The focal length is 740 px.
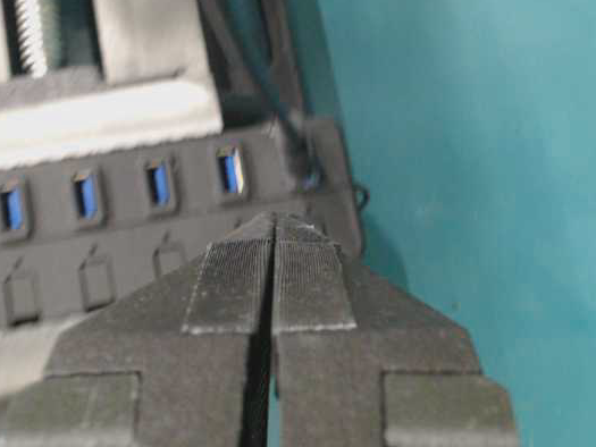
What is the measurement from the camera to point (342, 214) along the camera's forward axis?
0.211 m

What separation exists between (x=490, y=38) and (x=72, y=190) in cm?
17.2

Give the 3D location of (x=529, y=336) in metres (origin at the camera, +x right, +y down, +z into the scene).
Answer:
(0.085, 0.041, 0.263)

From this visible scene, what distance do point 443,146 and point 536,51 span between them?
55 millimetres

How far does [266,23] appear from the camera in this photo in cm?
26.9

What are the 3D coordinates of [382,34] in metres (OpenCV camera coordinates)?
(0.033, -0.074, 0.279)

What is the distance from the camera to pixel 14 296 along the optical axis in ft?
0.659

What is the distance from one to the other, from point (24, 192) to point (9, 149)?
15 millimetres

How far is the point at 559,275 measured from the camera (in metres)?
0.267

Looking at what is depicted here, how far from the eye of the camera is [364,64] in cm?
27.6

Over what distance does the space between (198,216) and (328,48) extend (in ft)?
0.339

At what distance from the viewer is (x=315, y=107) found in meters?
0.272

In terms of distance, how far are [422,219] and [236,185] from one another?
3.39 inches

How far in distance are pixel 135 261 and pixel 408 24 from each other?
147mm

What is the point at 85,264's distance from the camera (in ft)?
0.669

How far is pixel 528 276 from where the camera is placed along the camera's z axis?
0.267 metres

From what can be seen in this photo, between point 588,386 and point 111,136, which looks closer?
point 111,136

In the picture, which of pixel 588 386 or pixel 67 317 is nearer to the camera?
pixel 67 317

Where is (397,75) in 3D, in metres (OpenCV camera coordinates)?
(0.039, -0.058, 0.276)

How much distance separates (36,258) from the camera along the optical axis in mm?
203

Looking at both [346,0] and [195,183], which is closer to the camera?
[195,183]
